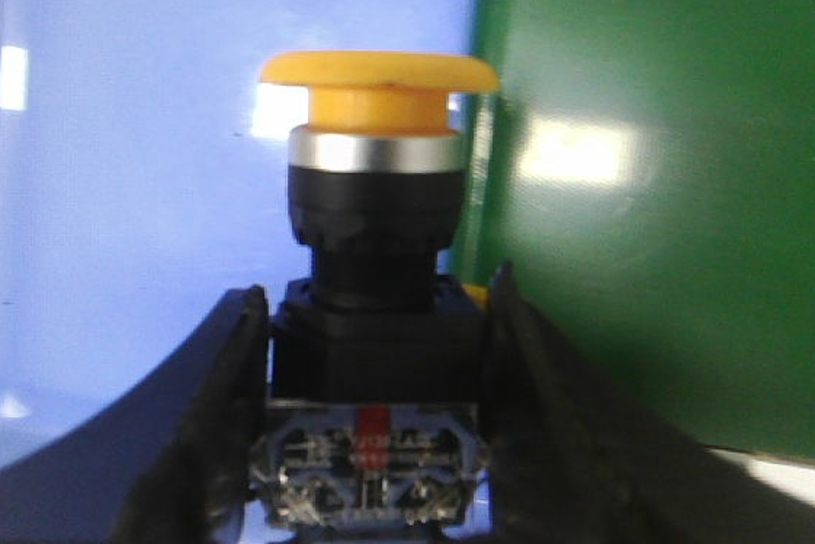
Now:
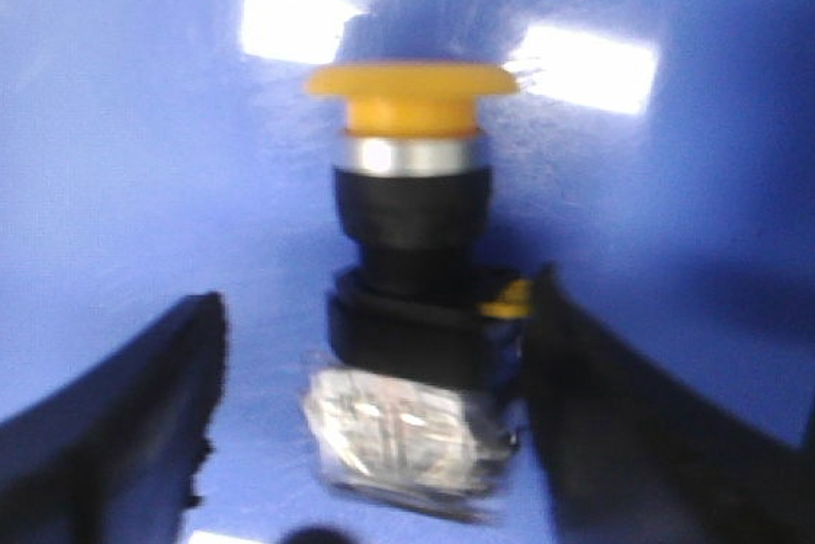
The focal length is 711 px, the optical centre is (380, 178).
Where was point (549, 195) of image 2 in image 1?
hidden
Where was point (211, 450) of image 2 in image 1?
hidden
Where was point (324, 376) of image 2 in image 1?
moved
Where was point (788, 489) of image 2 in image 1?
on the gripper
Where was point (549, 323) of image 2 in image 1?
on the gripper
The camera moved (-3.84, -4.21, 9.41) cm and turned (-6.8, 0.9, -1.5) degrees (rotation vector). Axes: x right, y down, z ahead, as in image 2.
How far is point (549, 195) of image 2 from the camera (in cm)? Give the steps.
Match in image 1: hidden, so can't triangulate
Depth by eye ≈ 14.8 cm
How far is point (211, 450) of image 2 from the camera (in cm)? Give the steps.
Match in image 1: hidden, so can't triangulate
Depth by eye ≈ 16.9 cm
